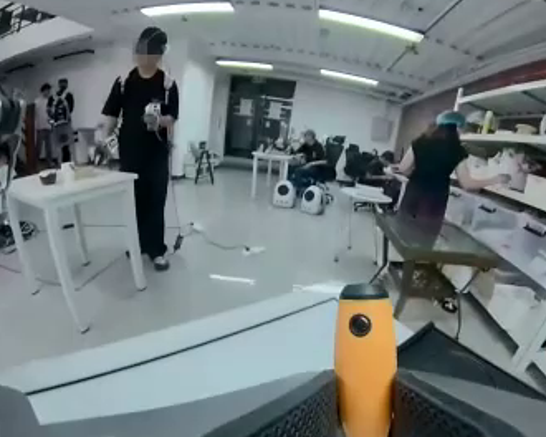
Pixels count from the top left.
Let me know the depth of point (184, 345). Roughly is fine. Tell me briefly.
The distance between the lens and point (184, 345) is 33 cm.
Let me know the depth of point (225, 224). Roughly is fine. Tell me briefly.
The distance between the lens and point (225, 224) is 311 cm.
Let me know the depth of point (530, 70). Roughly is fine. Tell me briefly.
The distance between the lens and point (530, 70) is 163 cm.
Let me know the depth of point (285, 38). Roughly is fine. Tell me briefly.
The distance between the lens and point (285, 38) is 453 cm.
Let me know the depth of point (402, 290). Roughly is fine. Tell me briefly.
The distance between the lens and point (402, 290) is 123 cm.
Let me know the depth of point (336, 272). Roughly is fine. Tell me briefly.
The distance between the lens and point (336, 272) is 220 cm.
